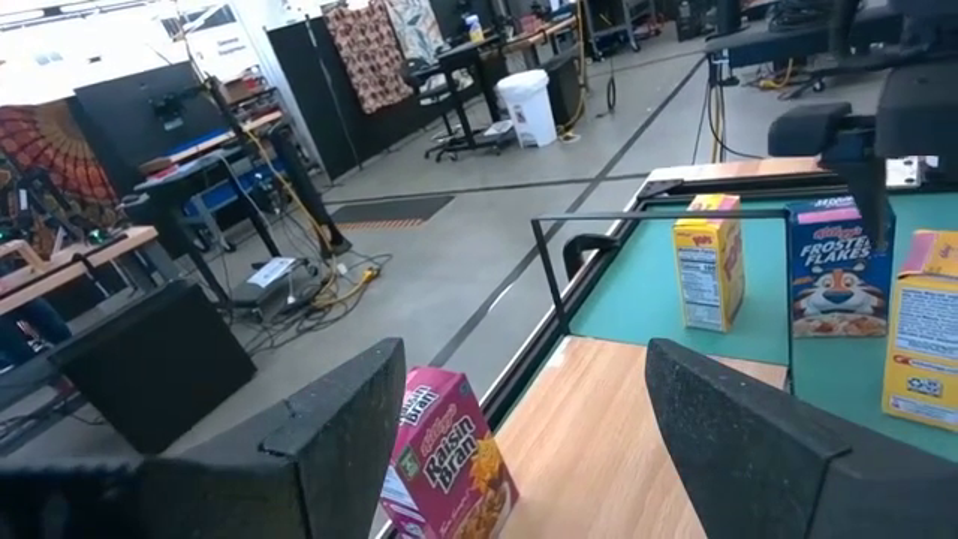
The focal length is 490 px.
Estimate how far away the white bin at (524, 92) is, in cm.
433.6
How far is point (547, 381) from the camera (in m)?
0.45
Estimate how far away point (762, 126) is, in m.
3.04
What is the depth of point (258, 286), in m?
3.18
